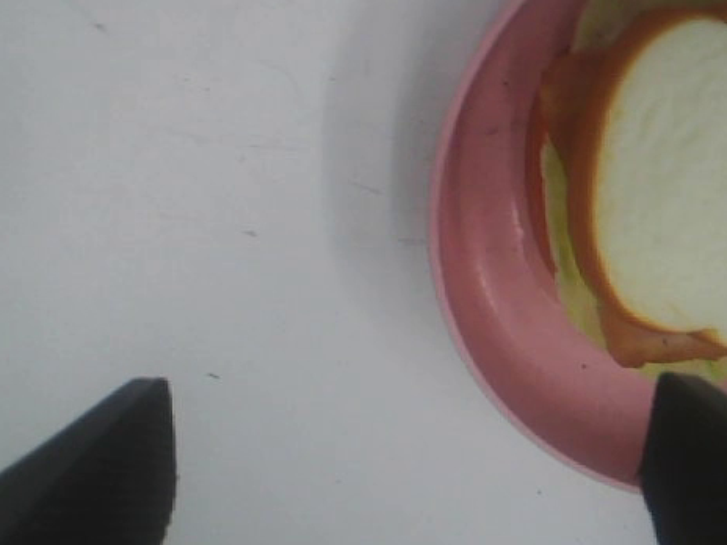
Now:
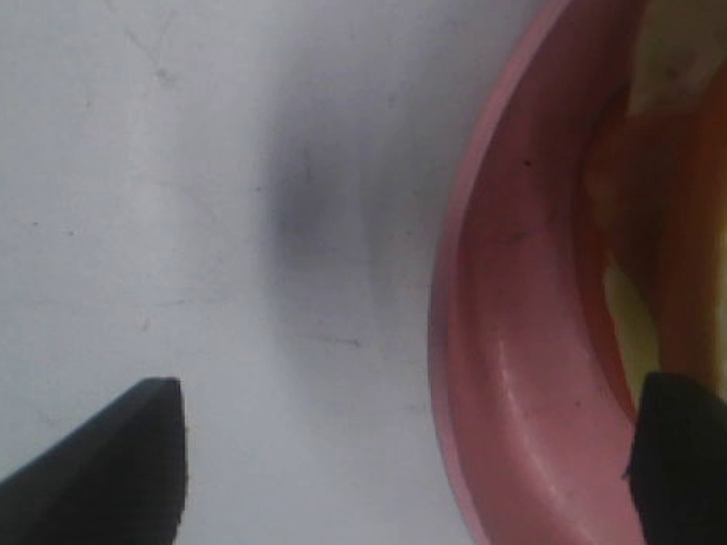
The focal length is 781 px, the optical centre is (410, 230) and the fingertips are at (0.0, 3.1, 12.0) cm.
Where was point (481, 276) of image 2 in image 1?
[465, 155]
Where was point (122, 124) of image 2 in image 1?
[255, 23]
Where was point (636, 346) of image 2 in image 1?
[554, 196]
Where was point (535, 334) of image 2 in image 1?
[495, 197]
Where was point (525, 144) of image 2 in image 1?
[504, 71]
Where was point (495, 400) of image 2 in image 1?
[465, 239]
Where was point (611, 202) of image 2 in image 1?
[552, 103]
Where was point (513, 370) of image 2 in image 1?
[478, 220]
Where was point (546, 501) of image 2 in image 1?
[487, 309]
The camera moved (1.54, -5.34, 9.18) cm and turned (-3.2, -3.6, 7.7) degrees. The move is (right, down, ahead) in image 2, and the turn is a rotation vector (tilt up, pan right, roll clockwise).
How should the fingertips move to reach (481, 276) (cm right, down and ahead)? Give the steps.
Same point in image 1: (465, 155)
Lens distortion: small
Corrected for the turn = (465, 155) rotated by (3.2, 3.6, -7.7) degrees = (501, 100)
Parallax in y = 100 - 276 = -176 px
Pixels from centre = 100 - 230 = -130 px
Depth = (focal length * move down - pixels from centre * move ahead) / parallax = (781 * (-5.34) - (-130) * 9.18) / (-176) = (-4170.54 - (-1193.4)) / (-176) = -2977.14 / (-176) = 16.9 cm
Right of the camera = (x - centre x) * depth / focal length = (481 - 410) * 16.9 / 781 = 1.5 cm
Down from the camera = (y - centre y) * depth / focal length = (276 - 230) * 16.9 / 781 = 1.0 cm
From the fingertips = (right, down, depth) - fingertips = (1.5, 1.0, 16.9) - (0.0, 3.1, 12.0) = (1.5, -2.1, 4.9) cm
Between the fingers? no
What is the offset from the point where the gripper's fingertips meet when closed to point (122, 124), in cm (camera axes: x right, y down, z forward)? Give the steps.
Same point in image 1: (255, 23)
Lens distortion: small
Corrected for the turn = (255, 23) rotated by (3.2, 3.6, -7.7) degrees = (274, -2)
Parallax in x = 274 - 122 = 152 px
Pixels from centre = 274 - 410 = -136 px
Depth = (focal length * move right - pixels from centre * move ahead) / parallax = (781 * 1.54 - (-136) * 9.18) / 152 = (1202.74 - (-1248.48)) / 152 = 2451.22 / 152 = 16.1 cm
Right of the camera = (x - centre x) * depth / focal length = (122 - 410) * 16.1 / 781 = -5.9 cm
Down from the camera = (y - centre y) * depth / focal length = (124 - 230) * 16.1 / 781 = -2.2 cm
From the fingertips = (right, down, depth) - fingertips = (-5.9, -2.2, 16.1) - (0.0, 3.1, 12.0) = (-5.9, -5.3, 4.1) cm
Between the fingers? no
